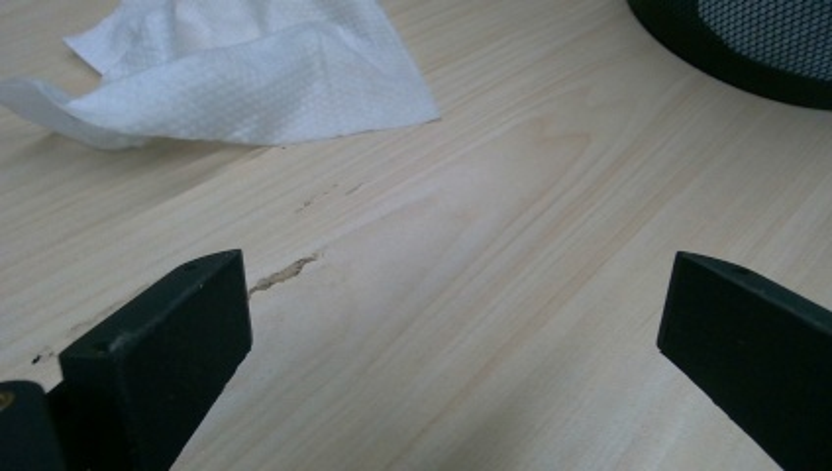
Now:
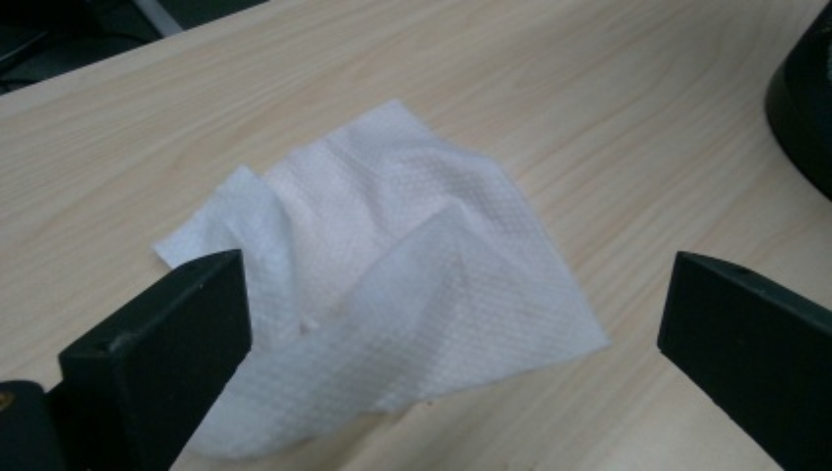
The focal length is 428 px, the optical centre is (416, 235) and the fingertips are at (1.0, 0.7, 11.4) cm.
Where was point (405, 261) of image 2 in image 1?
[273, 45]
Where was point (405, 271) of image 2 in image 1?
[269, 50]
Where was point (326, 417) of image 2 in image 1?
[183, 122]
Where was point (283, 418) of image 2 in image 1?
[143, 111]
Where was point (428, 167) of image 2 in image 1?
out of view
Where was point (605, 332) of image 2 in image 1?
[439, 112]
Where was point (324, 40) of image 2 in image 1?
out of view
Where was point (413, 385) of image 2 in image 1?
[268, 130]
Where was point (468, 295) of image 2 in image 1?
[325, 76]
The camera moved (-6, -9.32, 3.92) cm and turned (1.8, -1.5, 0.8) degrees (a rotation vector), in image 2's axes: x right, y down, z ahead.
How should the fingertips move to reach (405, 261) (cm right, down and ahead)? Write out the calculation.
Match in image 1: (273, 45)
Lens distortion: small
Without the rotation = (273, 45) rotated by (-1.8, 1.5, -0.8) degrees = (285, 64)
Disparity in y = 64 − 261 = -197 px
Pixels from centre = 64 − 235 = -171 px
Depth = (focal length × move down − pixels from centre × move ahead) ÷ disparity = (428 × (-9.32) − (-171) × 3.92) ÷ (-197) = (-3988.96 − (-670.32)) ÷ (-197) = -3318.64 ÷ (-197) = 16.8 cm
Right of the camera = (x − centre x) × depth ÷ focal length = (405 − 416) × 16.8 ÷ 428 = -0.4 cm
Down from the camera = (y − centre y) × depth ÷ focal length = (261 − 235) × 16.8 ÷ 428 = 1.0 cm
Offset = (right, down, depth) − fingertips = (-0.4, 1.0, 16.8) − (1.0, 0.7, 11.4) = (-1.4, 0.3, 5.4) cm
If I closed now, would that point be between the fingertips? no
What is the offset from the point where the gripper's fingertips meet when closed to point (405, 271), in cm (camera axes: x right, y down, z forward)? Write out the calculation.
Match in image 1: (269, 50)
Lens distortion: small
Without the rotation = (269, 50) rotated by (-1.8, 1.5, -0.8) degrees = (281, 69)
Disparity in y = 69 − 271 = -202 px
Pixels from centre = 69 − 235 = -166 px
Depth = (focal length × move down − pixels from centre × move ahead) ÷ disparity = (428 × (-9.32) − (-166) × 3.92) ÷ (-202) = (-3988.96 − (-650.72)) ÷ (-202) = -3338.24 ÷ (-202) = 16.5 cm
Right of the camera = (x − centre x) × depth ÷ focal length = (405 − 416) × 16.5 ÷ 428 = -0.4 cm
Down from the camera = (y − centre y) × depth ÷ focal length = (271 − 235) × 16.5 ÷ 428 = 1.4 cm
Offset = (right, down, depth) − fingertips = (-0.4, 1.4, 16.5) − (1.0, 0.7, 11.4) = (-1.4, 0.7, 5.1) cm
If I closed now, would that point be between the fingertips? no
